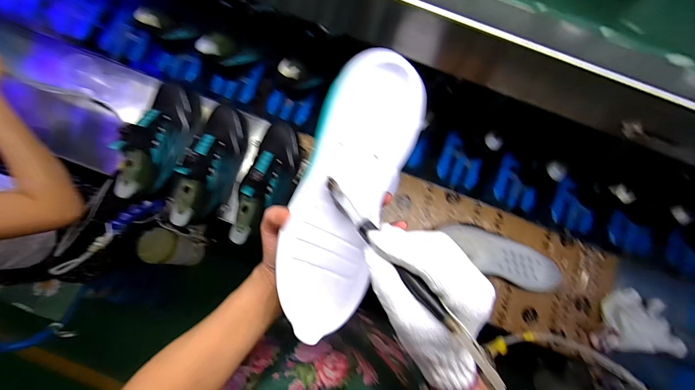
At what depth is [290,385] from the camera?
1.055 ft

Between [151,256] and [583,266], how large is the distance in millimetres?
903

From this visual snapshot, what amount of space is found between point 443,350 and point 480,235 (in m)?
0.43

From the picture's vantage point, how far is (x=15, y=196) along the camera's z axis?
47.4cm

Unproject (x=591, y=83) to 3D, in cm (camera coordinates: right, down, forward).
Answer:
(45.1, -20.8, 54.5)

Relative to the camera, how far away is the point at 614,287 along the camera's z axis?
61.6cm

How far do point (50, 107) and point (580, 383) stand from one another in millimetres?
1318

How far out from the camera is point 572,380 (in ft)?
2.09

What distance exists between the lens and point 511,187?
68.2 centimetres

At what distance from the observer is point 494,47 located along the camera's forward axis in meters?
0.59

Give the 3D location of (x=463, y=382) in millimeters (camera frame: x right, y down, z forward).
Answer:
(98, 158, 249)

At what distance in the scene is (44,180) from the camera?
0.51 meters

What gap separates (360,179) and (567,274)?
0.59m

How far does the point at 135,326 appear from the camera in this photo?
45.37 inches

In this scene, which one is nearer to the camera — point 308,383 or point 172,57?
point 308,383

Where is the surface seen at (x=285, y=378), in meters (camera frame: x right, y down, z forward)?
(-0.068, 0.204, 0.326)

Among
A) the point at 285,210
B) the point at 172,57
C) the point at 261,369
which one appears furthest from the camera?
the point at 172,57

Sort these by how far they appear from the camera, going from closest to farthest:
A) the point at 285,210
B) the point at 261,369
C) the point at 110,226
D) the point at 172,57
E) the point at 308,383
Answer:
the point at 285,210
the point at 308,383
the point at 261,369
the point at 110,226
the point at 172,57

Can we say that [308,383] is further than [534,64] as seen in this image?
No

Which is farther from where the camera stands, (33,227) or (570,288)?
(570,288)

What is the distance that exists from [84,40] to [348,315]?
86.0cm

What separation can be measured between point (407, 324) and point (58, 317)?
102.7 centimetres

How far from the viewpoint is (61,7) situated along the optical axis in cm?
67.3
